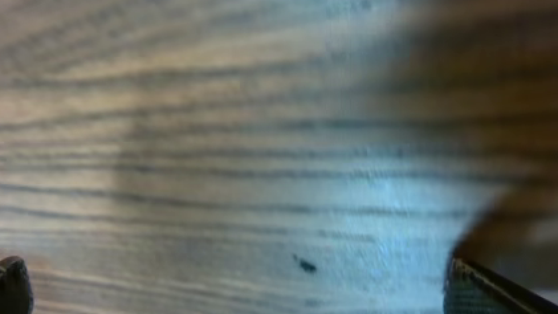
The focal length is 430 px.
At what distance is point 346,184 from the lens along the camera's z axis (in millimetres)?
99

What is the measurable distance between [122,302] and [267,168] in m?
0.08

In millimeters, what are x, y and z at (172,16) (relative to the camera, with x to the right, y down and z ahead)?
(-23, -31, 90)

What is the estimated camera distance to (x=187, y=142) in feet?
0.35

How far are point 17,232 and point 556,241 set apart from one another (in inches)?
6.20

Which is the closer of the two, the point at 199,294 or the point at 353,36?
the point at 353,36

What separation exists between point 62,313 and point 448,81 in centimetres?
15.9

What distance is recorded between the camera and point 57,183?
127 millimetres

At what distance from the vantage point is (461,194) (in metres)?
0.09

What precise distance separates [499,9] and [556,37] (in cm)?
1.0

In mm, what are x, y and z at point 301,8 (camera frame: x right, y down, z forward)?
(4, -29, 82)

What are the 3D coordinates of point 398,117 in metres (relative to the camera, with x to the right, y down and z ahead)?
(0.023, -0.008, 0.088)

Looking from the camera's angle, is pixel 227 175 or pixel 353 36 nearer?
pixel 353 36

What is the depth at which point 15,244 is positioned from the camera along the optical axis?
0.492 feet

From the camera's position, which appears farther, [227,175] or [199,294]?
[199,294]

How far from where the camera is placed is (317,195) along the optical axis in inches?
4.05

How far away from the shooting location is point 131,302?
0.477 ft

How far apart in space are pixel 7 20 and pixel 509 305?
12.7 centimetres

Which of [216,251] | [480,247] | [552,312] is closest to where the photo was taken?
[552,312]

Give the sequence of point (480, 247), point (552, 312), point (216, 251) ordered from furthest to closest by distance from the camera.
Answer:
point (216, 251) > point (480, 247) > point (552, 312)

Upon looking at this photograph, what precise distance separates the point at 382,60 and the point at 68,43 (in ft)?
0.24

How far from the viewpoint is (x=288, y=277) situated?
11.9 cm

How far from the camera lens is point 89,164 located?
119mm
